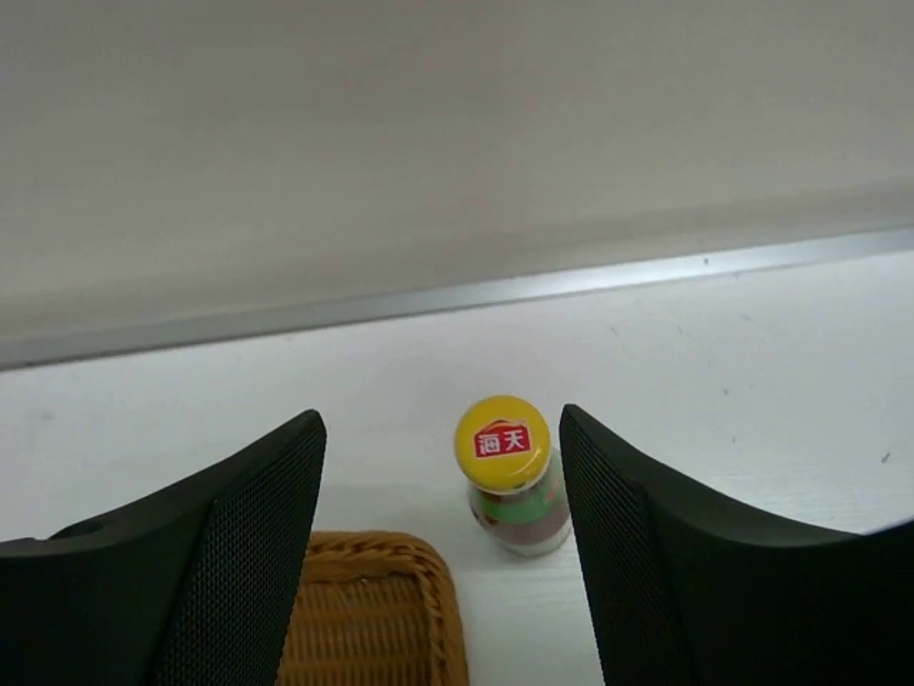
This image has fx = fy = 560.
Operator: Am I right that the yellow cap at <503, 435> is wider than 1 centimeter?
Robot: Yep
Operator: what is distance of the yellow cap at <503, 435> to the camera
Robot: Depth: 190 millimeters.
